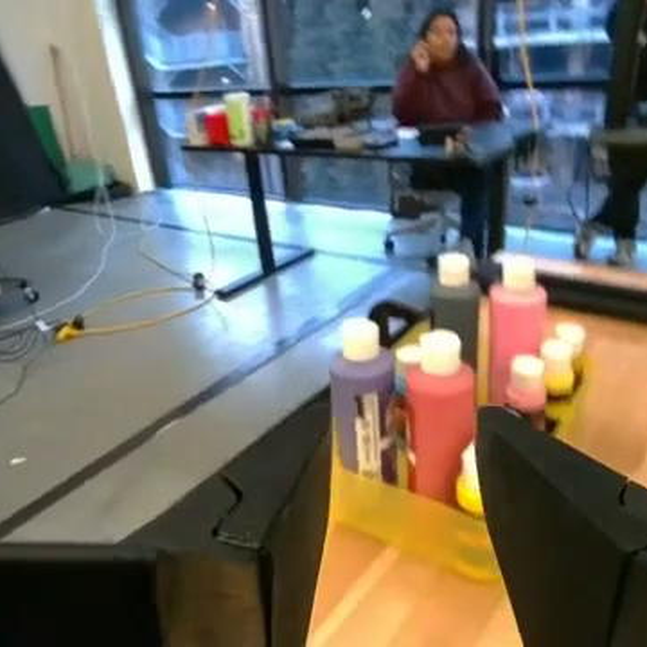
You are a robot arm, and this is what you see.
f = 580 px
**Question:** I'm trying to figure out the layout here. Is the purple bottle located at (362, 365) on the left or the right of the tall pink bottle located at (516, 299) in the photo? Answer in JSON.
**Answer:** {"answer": "left"}

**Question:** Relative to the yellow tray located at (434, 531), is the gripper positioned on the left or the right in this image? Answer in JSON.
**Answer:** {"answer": "left"}

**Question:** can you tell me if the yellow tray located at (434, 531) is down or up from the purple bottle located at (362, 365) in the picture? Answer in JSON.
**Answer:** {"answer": "down"}

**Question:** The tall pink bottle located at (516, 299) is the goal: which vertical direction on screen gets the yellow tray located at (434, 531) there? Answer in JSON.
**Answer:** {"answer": "up"}

